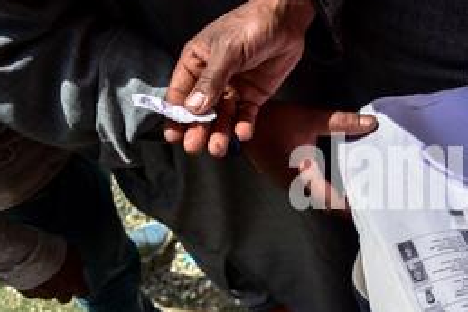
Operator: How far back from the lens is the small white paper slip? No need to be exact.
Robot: 4 ft
